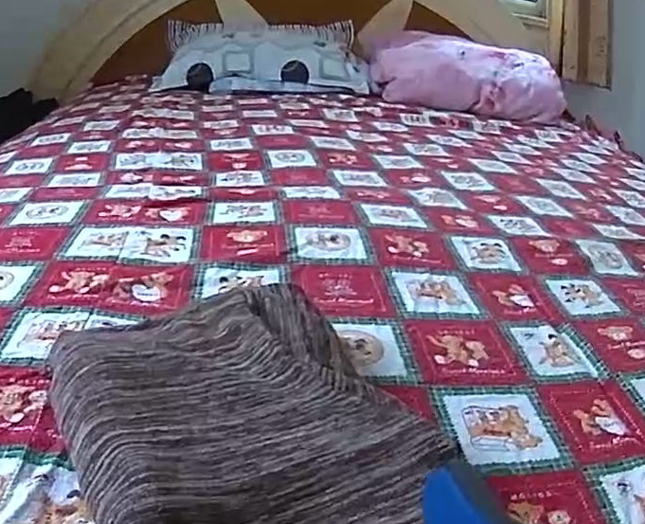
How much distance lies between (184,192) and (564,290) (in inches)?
20.26

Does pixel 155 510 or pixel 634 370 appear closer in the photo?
pixel 155 510

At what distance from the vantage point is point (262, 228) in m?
0.66

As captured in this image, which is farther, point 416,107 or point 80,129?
point 416,107

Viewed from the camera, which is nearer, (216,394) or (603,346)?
(216,394)

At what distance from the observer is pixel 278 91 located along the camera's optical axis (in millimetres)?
1594

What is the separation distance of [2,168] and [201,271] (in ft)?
1.84

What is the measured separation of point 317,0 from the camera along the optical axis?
1808mm

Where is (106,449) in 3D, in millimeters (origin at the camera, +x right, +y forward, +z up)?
(-107, 267, -96)

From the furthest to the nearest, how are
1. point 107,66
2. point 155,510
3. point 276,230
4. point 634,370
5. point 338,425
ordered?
point 107,66 > point 276,230 > point 634,370 > point 338,425 > point 155,510

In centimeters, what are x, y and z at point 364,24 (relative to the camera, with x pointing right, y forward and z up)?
(17.3, 185.7, 79.9)

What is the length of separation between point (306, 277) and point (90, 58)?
1.59 metres

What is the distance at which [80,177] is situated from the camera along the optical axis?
84.2cm

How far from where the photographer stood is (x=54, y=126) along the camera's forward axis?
1193 millimetres

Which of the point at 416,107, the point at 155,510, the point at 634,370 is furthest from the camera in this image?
the point at 416,107

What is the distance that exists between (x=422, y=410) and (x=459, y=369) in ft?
0.22

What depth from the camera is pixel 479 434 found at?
383 mm

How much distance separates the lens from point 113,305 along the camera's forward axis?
0.49 m

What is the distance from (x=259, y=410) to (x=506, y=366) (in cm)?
23.3

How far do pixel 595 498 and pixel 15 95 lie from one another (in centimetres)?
198.1

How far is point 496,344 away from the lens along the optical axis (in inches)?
19.37

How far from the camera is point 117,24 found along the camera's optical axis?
1.75m

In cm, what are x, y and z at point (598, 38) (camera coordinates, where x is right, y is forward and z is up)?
(109.1, 191.7, 83.4)
